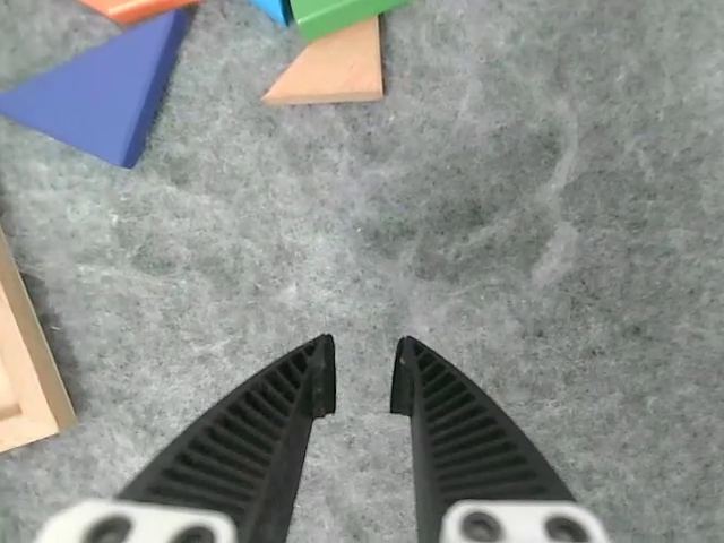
Report the depth value at the spot at (263, 350). (in meters)
0.165 m
State how much farther from the camera the spot at (59, 463) is than the spot at (701, 54). (in meters)
0.027 m
what depth is the spot at (368, 436) at
(in meters)
0.165 m
